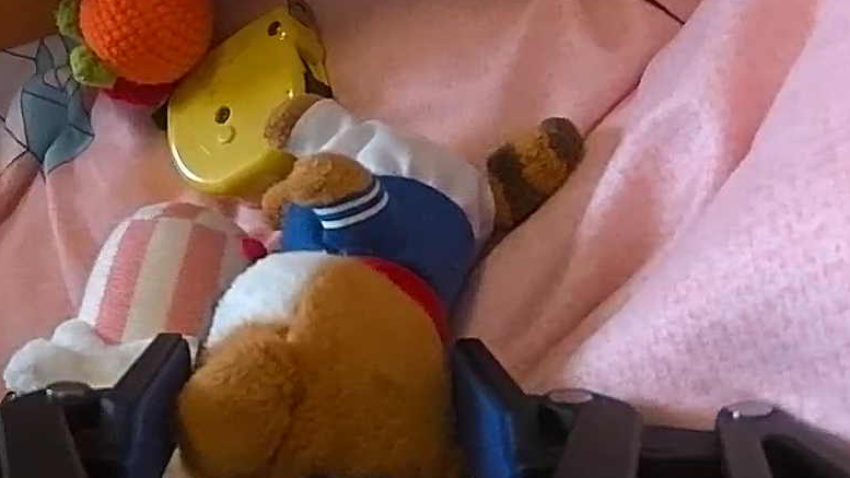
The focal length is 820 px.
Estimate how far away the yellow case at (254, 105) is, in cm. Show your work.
Actual span ≈ 5.8 cm
Endpoints: (183, 177), (321, 39)
Span in pixels = √((321 − 183)² + (177 − 39)²) = 195 px
Depth = focal length × actual span ÷ span in pixels = 820 × 5.8 ÷ 195 = 24.4 cm
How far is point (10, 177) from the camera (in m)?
0.291
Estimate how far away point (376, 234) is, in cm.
14.8
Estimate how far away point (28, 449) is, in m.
0.081
